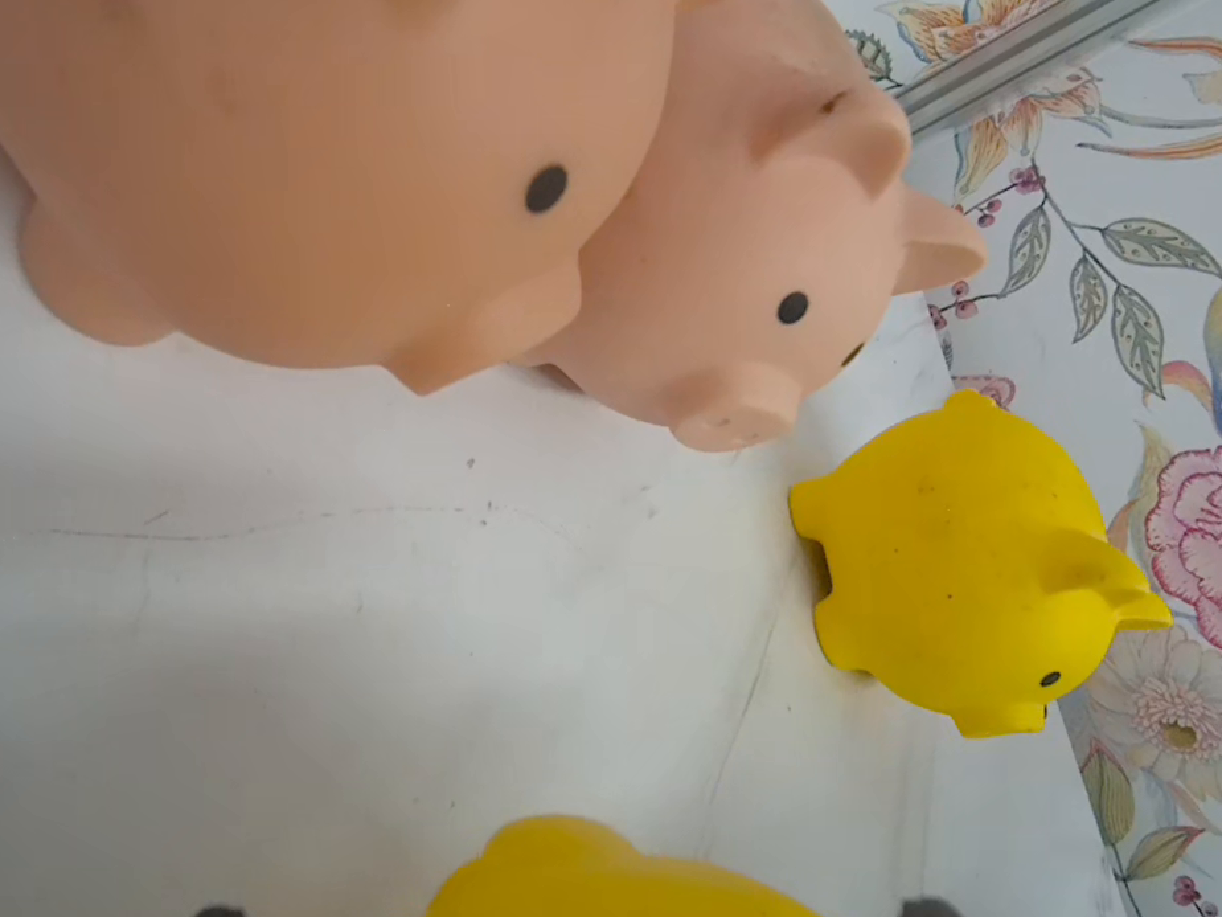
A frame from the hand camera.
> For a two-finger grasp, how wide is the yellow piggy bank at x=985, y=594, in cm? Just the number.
10.8
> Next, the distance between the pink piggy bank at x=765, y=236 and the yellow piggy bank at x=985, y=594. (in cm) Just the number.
17.7
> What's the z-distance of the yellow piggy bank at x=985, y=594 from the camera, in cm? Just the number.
30.3
